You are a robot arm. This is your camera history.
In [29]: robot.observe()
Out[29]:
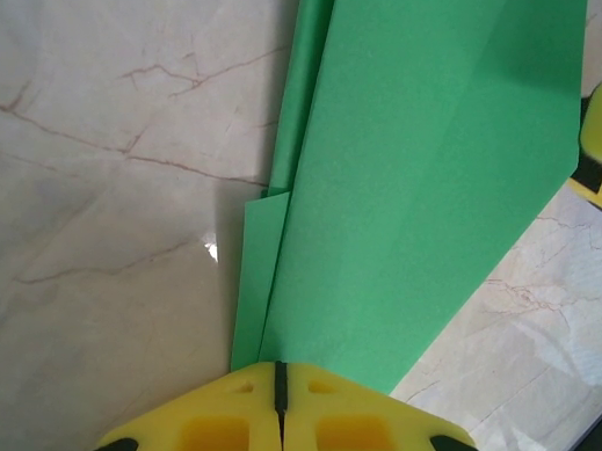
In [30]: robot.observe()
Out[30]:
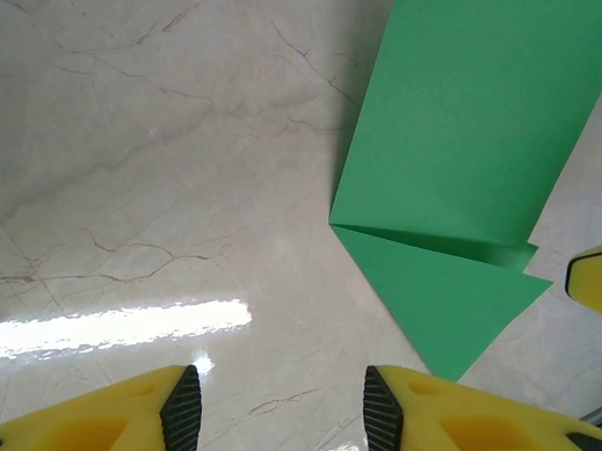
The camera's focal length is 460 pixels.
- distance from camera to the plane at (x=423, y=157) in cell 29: 99 mm
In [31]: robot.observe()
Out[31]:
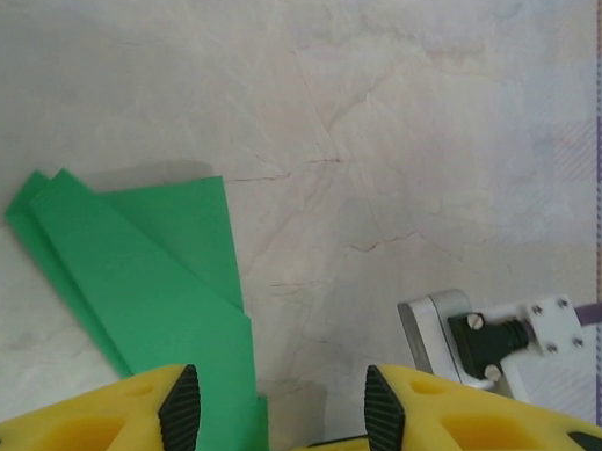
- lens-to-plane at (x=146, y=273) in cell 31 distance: 160 mm
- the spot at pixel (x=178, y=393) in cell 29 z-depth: 80 mm
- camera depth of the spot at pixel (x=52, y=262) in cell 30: 120 mm
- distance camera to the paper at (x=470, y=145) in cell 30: 172 mm
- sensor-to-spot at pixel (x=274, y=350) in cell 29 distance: 90 mm
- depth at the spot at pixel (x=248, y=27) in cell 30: 140 mm
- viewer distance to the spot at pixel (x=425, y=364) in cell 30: 236 mm
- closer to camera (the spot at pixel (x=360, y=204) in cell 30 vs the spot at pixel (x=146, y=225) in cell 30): the spot at pixel (x=146, y=225) in cell 30
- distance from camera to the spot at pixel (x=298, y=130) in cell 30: 159 mm
